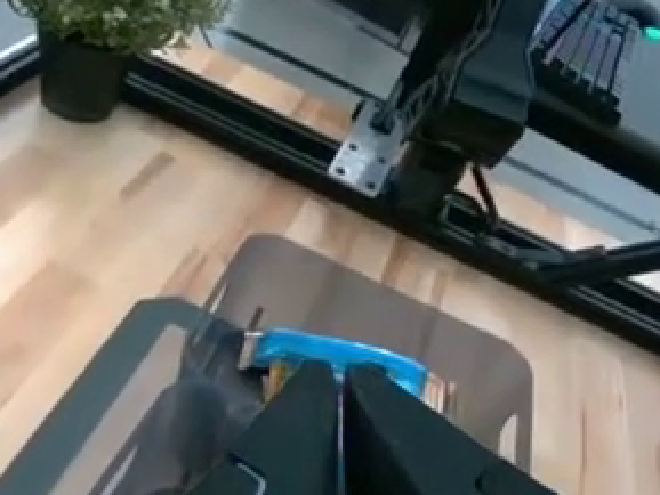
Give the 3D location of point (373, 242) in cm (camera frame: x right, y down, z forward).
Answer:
(3.6, -0.4, 65.6)

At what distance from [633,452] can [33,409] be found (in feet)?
1.438

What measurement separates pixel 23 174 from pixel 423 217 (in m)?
0.343

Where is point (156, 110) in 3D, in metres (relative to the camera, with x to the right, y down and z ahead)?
(-0.161, -0.126, 0.677)

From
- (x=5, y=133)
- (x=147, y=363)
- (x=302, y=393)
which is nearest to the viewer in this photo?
(x=302, y=393)

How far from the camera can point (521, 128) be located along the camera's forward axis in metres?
0.598

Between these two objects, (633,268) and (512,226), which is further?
(512,226)

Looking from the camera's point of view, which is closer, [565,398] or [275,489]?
[275,489]

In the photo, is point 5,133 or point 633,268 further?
point 633,268

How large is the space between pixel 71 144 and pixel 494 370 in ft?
1.242

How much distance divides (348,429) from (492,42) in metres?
0.555

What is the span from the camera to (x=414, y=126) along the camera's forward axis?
2.084 ft

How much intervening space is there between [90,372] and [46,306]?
0.194 feet

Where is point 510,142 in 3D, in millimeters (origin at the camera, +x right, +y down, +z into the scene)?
(144, -84, 612)

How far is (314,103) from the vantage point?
79.7 cm

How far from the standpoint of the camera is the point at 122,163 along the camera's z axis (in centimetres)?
60.8

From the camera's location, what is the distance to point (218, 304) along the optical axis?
464 mm

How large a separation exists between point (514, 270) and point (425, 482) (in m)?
0.630

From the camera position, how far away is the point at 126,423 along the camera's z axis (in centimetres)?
42.0

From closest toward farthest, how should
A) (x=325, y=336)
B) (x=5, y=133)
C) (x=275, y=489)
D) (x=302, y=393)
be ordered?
1. (x=275, y=489)
2. (x=302, y=393)
3. (x=325, y=336)
4. (x=5, y=133)

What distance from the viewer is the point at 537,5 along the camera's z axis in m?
0.596

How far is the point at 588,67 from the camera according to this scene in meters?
0.955

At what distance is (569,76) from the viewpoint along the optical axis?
0.912 metres
